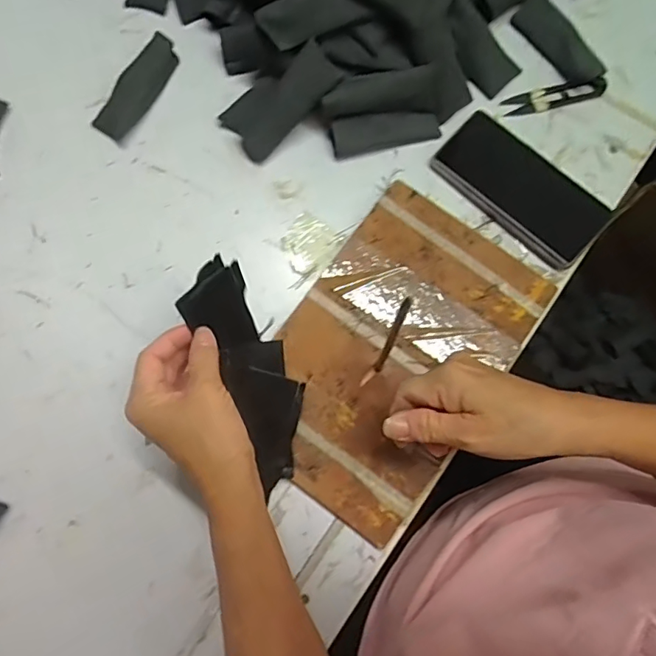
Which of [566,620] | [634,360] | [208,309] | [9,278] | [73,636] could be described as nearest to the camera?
[566,620]

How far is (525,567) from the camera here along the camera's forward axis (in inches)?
13.53

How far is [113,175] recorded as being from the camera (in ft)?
1.635

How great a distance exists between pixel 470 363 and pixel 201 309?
0.609 ft

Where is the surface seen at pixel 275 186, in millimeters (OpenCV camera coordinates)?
(-50, -134, 497)

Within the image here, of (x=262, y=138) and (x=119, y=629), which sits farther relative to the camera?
(x=262, y=138)

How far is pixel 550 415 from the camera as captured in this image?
1.023 ft

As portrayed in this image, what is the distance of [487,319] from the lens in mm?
453

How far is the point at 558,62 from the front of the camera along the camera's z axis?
0.507 m

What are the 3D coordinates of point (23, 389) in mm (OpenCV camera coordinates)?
(-266, 54, 458)

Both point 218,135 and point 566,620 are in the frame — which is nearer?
point 566,620

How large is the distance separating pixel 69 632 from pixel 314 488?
22.6cm

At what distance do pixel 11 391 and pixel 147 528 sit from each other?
17.0 cm

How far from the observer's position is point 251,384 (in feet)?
1.334

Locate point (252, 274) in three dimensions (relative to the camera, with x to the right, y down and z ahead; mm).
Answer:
(-69, -49, 478)

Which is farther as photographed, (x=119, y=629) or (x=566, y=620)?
(x=119, y=629)

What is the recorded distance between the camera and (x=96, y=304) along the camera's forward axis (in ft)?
1.564

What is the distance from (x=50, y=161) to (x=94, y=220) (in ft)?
0.257

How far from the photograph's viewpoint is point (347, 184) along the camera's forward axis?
1.611 ft

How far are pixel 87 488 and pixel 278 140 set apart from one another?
34.8cm

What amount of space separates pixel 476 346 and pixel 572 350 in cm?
55.3

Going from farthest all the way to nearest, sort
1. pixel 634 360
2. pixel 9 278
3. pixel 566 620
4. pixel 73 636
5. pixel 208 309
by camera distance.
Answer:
pixel 634 360 > pixel 9 278 > pixel 73 636 > pixel 208 309 > pixel 566 620

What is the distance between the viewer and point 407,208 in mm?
480
